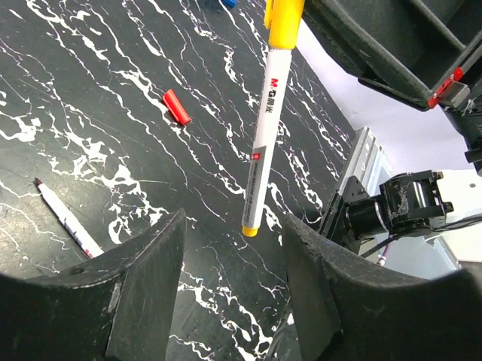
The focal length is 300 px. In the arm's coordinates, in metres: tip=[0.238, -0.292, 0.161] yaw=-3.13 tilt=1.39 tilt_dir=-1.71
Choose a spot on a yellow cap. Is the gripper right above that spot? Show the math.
Yellow cap: at (283, 14)
Going straight down, the gripper lands at: (121, 262)
Offset right in the picture ≈ -0.030 m (as if seen from straight overhead; perspective puts the point's pixel right of the landing spot)
Offset up in the picture ≈ 0.057 m
Picture right, in the arm's axes = (cos(yaw), sin(yaw)) = (cos(-3.13), sin(-3.13)) = (-1.000, -0.012)
Picture up, in the arm's axes = (-sin(yaw), cos(yaw)) = (0.012, -1.000)
Move = offset right * picture right + offset up * picture up = -0.030 * (-1.000, -0.012) + 0.057 * (0.012, -1.000) = (0.031, -0.057) m
Target = tip + move = (0.238, -0.292) + (0.031, -0.057) = (0.269, -0.349) m
Length of the move = sqrt(0.031^2 + (-0.057)^2) = 0.065 m
Lined up (within 0.02 m)? 0.065 >= 0.02, so no
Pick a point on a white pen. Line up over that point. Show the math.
White pen: at (65, 216)
Going straight down, the gripper lands at: (121, 262)
Offset right in the picture ≈ -0.053 m
Offset up in the picture ≈ 0.028 m
Picture right, in the arm's axes = (cos(yaw), sin(yaw)) = (cos(-3.13), sin(-3.13)) = (-1.000, -0.012)
Picture up, in the arm's axes = (-sin(yaw), cos(yaw)) = (0.012, -1.000)
Move = offset right * picture right + offset up * picture up = -0.053 * (-1.000, -0.012) + 0.028 * (0.012, -1.000) = (0.053, -0.027) m
Target = tip + move = (0.238, -0.292) + (0.053, -0.027) = (0.291, -0.319) m
Length of the move = sqrt(0.053^2 + (-0.027)^2) = 0.059 m
Lined up before the move (within 0.02 m)? 0.059 >= 0.02, so no
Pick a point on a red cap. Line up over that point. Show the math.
Red cap: at (169, 98)
Going straight down, the gripper lands at: (121, 262)
Offset right in the picture ≈ 0.016 m
Offset up in the picture ≈ 0.184 m
Picture right, in the arm's axes = (cos(yaw), sin(yaw)) = (cos(-3.13), sin(-3.13)) = (-1.000, -0.012)
Picture up, in the arm's axes = (-sin(yaw), cos(yaw)) = (0.012, -1.000)
Move = offset right * picture right + offset up * picture up = 0.016 * (-1.000, -0.012) + 0.184 * (0.012, -1.000) = (-0.014, -0.184) m
Target = tip + move = (0.238, -0.292) + (-0.014, -0.184) = (0.224, -0.476) m
Length of the move = sqrt((-0.014)^2 + (-0.184)^2) = 0.185 m
Lined up before the move (within 0.02 m)? 0.185 >= 0.02, so no
